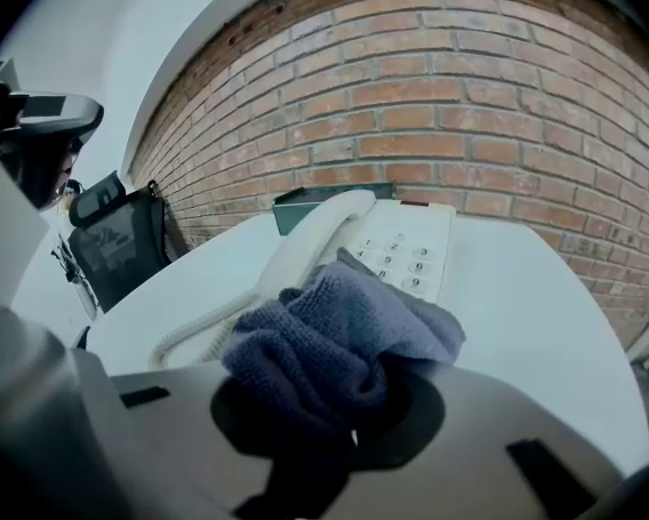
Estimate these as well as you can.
distance from camera to the keypad @ (402, 252)? (in metres) Number only.
0.16
distance from camera to the spot at (249, 114)? (in metres) Number only.
0.41
distance from camera to the spot at (379, 165)? (in metres) Number only.
0.35
distance from camera to the spot at (213, 169)? (in metres) Number only.
0.60
distance from camera to the spot at (409, 128)? (in metres) Number only.
0.28
